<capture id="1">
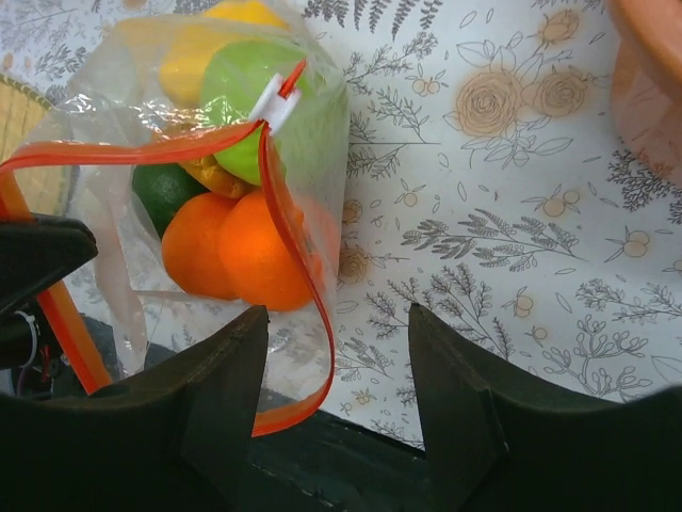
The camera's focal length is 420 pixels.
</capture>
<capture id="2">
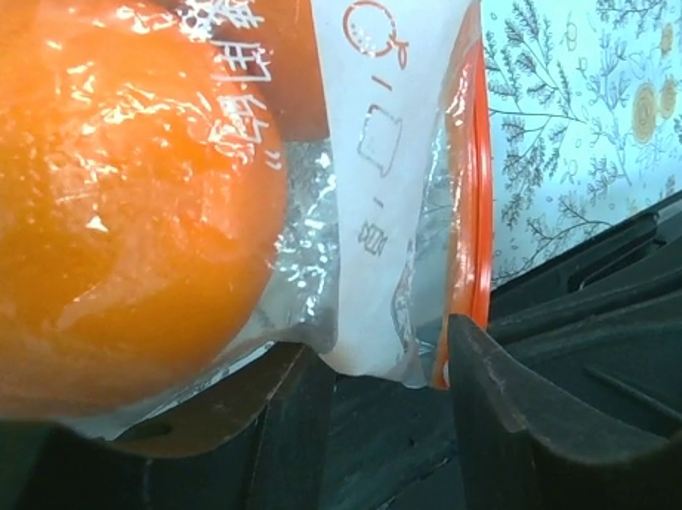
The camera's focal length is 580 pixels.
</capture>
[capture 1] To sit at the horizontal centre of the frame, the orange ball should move right.
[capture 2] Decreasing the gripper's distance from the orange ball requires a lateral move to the left.
